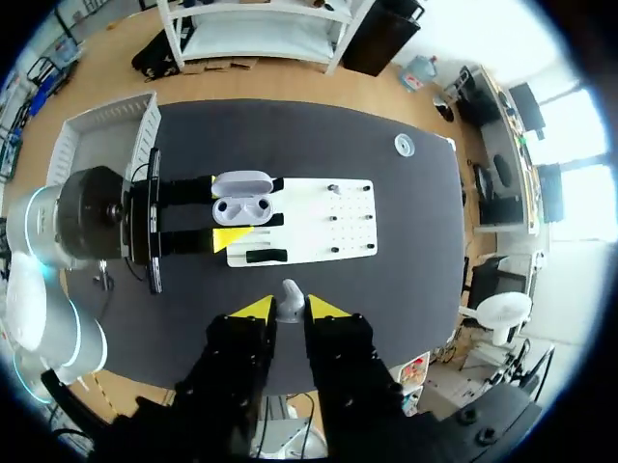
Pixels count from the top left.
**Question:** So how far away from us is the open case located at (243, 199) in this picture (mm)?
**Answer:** It's roughly 160 mm from the lens.

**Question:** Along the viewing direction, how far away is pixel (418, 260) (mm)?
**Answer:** It's 436 mm away.

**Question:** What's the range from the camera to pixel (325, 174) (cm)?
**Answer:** Around 39.9 cm.

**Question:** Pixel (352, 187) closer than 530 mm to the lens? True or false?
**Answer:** True

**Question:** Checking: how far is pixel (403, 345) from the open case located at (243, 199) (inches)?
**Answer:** ~21.3 in

